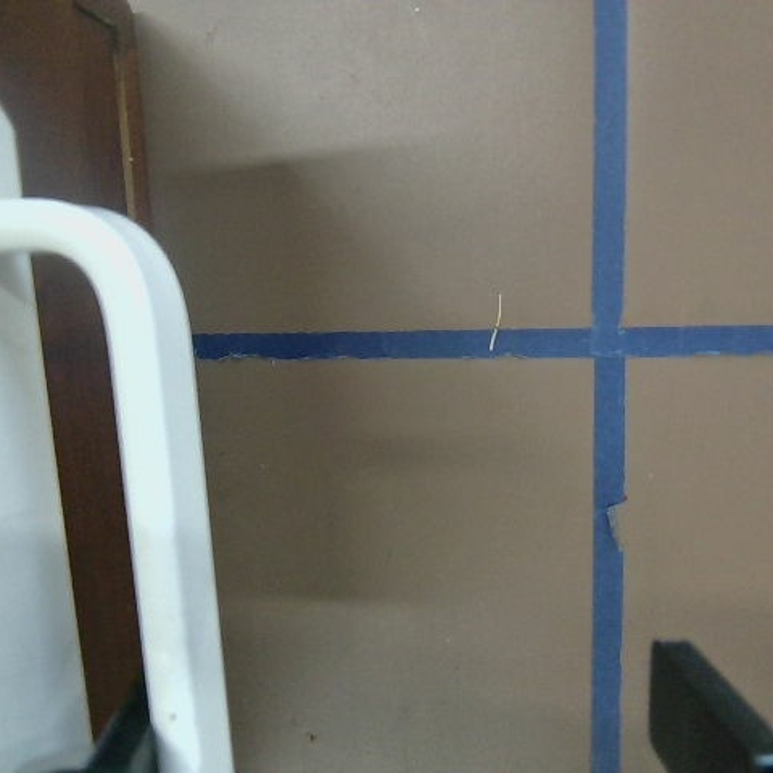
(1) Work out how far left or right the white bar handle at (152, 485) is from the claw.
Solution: left by 4.6 centimeters
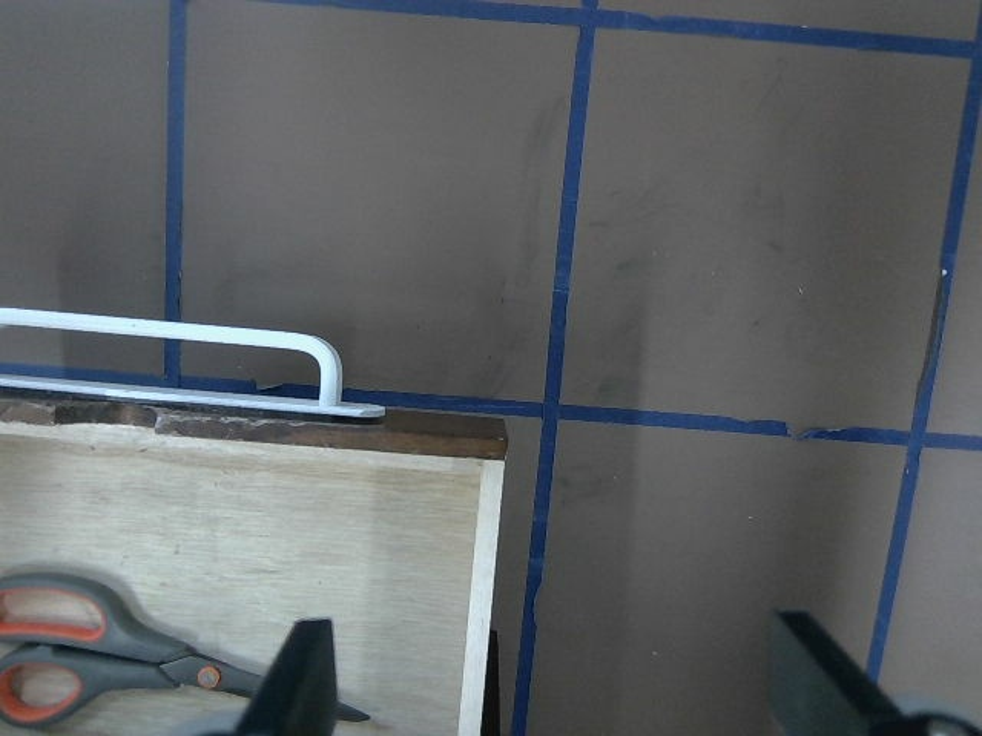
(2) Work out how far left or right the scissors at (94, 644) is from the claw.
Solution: left by 20.7 centimeters
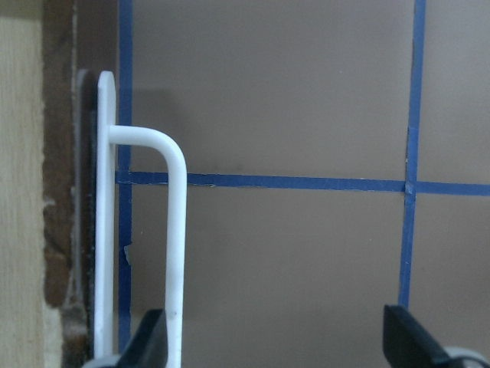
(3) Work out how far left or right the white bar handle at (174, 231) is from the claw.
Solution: left by 4.3 centimeters
